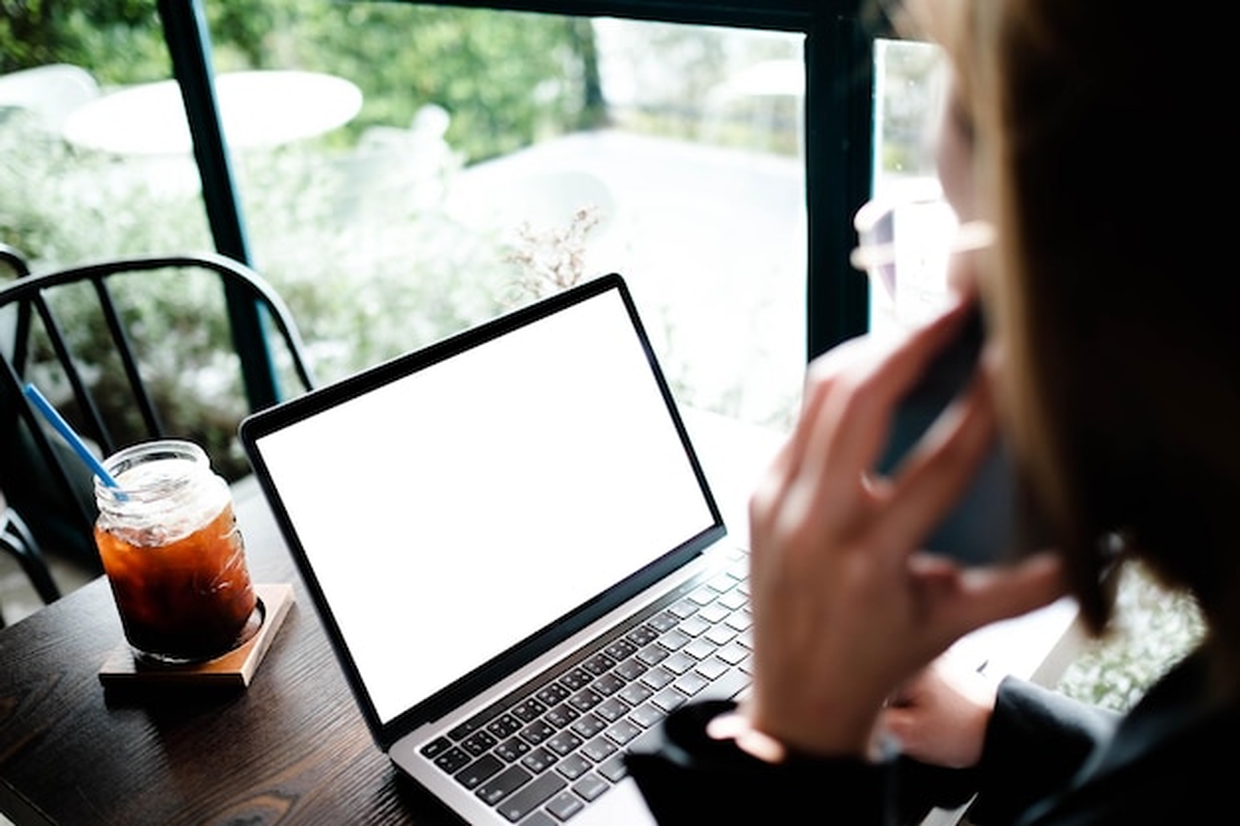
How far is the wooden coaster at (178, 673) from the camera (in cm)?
96.3
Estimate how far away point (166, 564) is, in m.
0.96
